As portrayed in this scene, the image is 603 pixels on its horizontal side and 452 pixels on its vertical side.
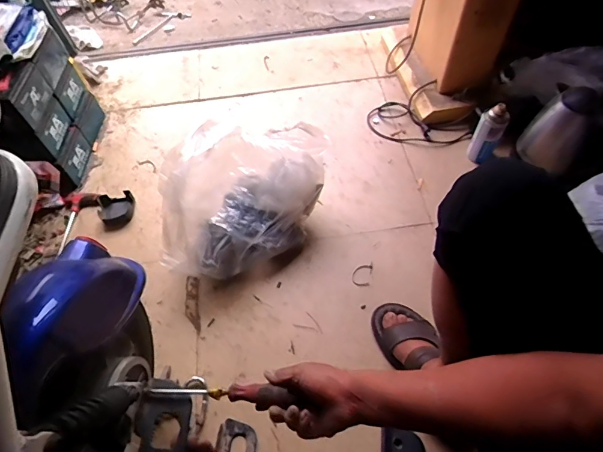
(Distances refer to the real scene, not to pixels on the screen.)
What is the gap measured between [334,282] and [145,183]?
59.8 cm

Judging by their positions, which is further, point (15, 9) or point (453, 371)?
point (15, 9)

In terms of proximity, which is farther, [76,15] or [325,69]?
[76,15]

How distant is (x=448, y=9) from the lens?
3.854 ft

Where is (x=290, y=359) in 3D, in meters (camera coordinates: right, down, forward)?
(-0.024, 0.282, 0.848)

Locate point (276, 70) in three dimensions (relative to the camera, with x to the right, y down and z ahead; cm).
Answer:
(-8.5, -52.9, 135.8)

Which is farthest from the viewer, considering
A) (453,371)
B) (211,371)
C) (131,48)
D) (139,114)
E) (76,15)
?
(76,15)

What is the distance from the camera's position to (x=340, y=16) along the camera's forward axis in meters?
1.548

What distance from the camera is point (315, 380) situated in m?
0.517

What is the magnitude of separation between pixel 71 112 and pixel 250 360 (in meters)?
0.862

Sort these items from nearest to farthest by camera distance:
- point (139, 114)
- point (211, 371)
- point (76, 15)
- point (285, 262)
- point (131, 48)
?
1. point (211, 371)
2. point (285, 262)
3. point (139, 114)
4. point (131, 48)
5. point (76, 15)

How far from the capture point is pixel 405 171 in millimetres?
1104

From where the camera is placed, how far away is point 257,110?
4.043 feet

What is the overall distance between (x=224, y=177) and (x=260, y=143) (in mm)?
133

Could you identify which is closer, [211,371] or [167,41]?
[211,371]

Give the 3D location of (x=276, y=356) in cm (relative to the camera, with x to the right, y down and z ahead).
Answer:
(-5.3, 27.6, 84.9)

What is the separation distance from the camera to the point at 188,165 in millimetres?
874

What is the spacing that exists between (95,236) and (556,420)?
3.322 feet

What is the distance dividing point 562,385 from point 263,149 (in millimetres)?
682

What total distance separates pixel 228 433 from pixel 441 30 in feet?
4.185

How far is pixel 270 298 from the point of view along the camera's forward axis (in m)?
0.913

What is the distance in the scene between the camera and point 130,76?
1394 mm

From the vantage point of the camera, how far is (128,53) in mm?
1459
